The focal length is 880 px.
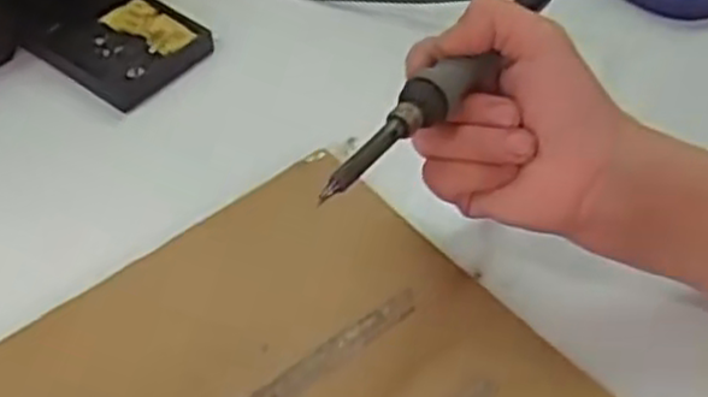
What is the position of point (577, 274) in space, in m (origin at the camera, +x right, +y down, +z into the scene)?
(0.110, 0.038, 0.427)

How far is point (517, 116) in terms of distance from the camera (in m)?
0.370

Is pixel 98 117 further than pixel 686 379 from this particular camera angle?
Yes

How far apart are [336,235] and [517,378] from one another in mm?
108

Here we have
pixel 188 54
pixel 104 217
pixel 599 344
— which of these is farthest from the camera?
pixel 188 54

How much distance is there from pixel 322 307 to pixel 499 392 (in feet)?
0.289

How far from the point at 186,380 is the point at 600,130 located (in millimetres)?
205

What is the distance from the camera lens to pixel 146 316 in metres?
0.392

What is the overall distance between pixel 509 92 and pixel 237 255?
0.147 metres

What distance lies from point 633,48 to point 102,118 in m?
0.331

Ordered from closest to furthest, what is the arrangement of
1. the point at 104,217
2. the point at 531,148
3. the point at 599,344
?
the point at 531,148, the point at 599,344, the point at 104,217

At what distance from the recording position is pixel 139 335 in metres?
0.388

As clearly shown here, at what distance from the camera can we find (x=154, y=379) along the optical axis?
0.378m

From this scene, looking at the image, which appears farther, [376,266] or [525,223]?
[376,266]

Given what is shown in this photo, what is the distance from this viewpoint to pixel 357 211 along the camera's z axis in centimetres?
42.6

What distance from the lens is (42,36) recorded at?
513 mm

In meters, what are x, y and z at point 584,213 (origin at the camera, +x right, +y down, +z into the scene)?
(0.099, 0.006, 0.372)

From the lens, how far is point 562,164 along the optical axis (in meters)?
0.365

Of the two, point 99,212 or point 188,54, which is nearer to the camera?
point 99,212

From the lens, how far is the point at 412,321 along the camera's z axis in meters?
0.400

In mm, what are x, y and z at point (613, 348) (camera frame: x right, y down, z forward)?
(120, 70, 402)

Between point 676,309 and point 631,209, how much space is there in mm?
75

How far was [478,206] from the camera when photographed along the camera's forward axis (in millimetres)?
384
